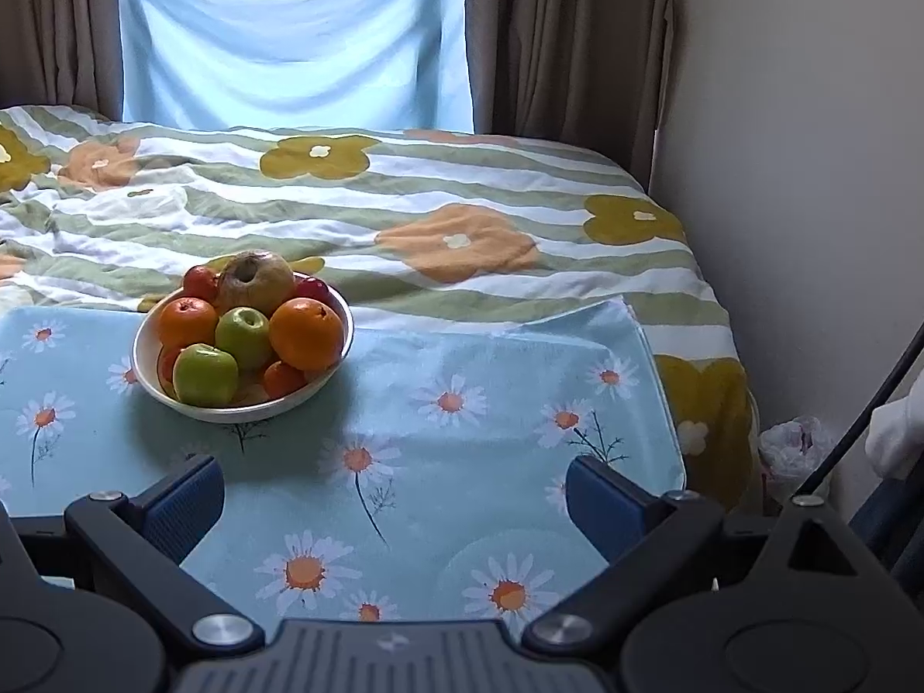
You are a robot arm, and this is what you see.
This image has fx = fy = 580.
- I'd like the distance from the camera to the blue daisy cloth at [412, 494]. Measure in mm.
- about 402 millimeters
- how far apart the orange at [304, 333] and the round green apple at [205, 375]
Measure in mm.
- about 84 millimeters
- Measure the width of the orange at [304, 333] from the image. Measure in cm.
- about 5.7 centimeters
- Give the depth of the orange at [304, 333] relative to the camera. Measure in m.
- about 0.437 meters
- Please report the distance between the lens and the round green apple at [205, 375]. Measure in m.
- about 0.428 meters
